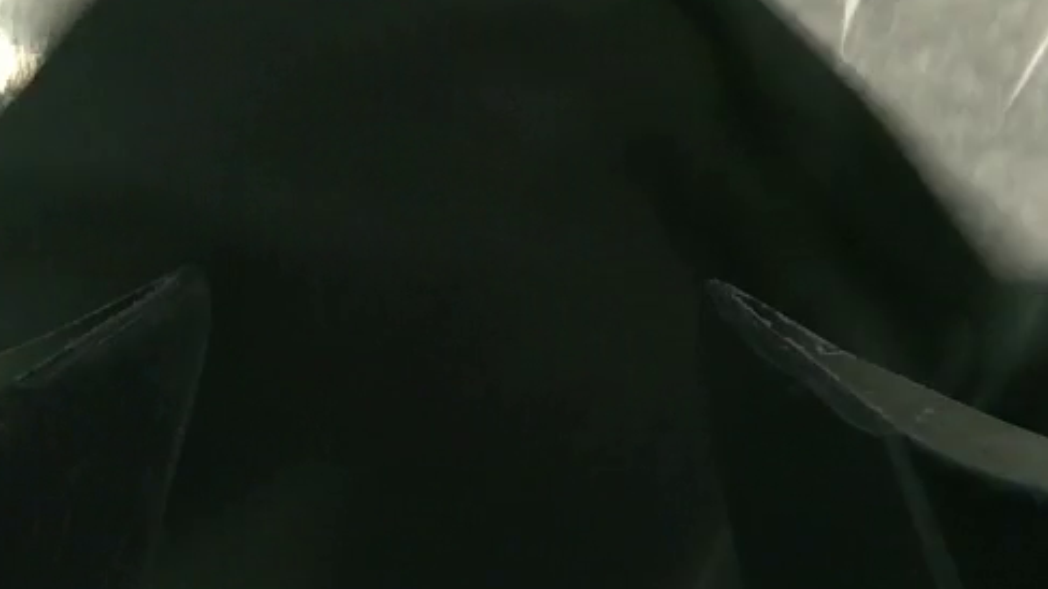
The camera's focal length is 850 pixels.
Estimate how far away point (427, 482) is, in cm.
20.0
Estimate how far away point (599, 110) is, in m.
0.205
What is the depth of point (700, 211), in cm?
21.7
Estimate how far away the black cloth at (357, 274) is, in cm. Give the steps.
Real span ≈ 20.4 cm
Edges: (74, 25), (701, 576)
Span in pixels = √((701 - 74)² + (576 - 25)²) = 835 px
Depth = focal length × real span / span in pixels = 850 × 20.4 / 835 = 20.8 cm
